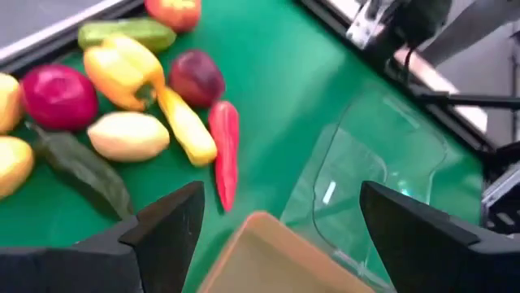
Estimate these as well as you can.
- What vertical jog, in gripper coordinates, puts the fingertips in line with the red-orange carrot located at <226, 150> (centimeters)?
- Down by 6.5 cm
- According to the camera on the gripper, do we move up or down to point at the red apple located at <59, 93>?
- Up
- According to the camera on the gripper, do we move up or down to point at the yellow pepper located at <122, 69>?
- Up
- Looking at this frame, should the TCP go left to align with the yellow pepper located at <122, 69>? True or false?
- True
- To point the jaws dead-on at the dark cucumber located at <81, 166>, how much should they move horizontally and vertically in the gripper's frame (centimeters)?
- Left by 19.8 cm, down by 5.4 cm
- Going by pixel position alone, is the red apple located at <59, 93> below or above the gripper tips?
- Above
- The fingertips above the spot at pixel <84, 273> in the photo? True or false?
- True
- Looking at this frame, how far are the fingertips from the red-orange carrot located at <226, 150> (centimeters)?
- 24.3 cm
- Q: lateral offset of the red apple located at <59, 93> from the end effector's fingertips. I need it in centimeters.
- Left by 21.9 cm
